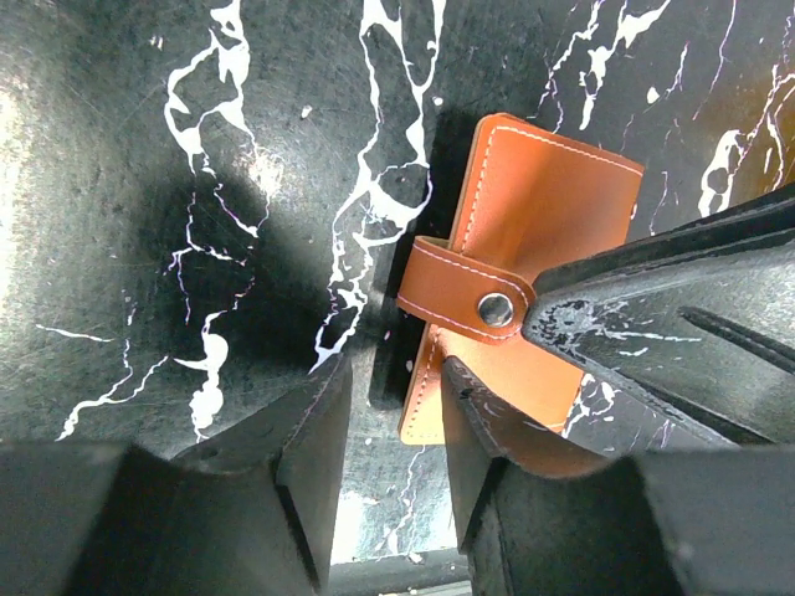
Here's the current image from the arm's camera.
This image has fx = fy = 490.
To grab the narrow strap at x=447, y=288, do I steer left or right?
right
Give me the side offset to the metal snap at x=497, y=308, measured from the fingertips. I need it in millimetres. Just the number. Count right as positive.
29
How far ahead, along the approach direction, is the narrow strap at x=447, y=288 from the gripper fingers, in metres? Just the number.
0.009
